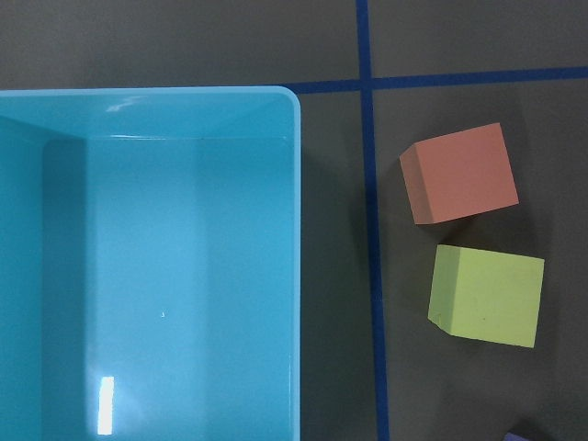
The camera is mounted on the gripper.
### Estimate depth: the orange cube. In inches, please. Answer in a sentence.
It's about 12.1 inches away.

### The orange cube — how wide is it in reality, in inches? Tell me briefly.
Probably around 3.0 inches.

